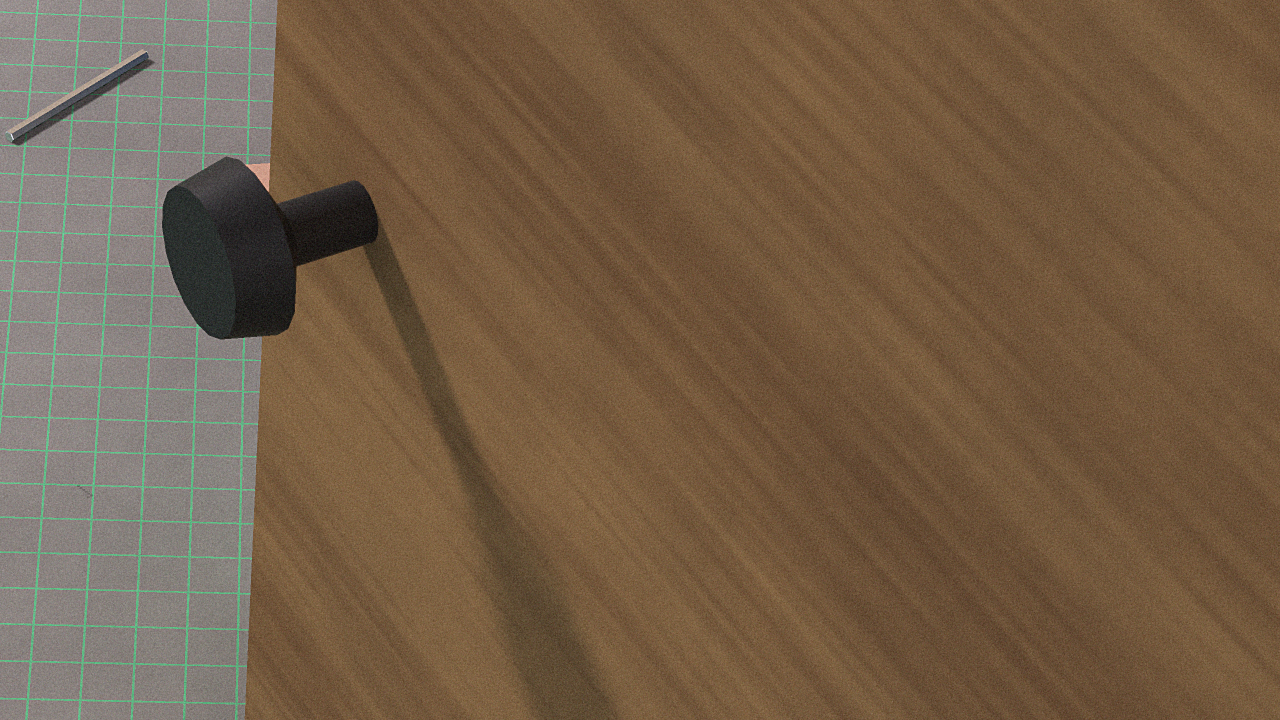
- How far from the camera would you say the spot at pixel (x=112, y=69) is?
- 109.3 cm
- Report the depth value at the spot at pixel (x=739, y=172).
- 47.9 cm
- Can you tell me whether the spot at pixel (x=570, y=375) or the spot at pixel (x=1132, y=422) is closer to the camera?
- the spot at pixel (x=1132, y=422)
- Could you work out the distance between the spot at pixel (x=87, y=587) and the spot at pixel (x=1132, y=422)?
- 55.7 cm
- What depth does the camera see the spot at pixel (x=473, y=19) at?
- 53.0 cm
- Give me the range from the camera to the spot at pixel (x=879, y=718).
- 48.9 cm
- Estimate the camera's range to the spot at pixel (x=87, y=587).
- 94.2 cm
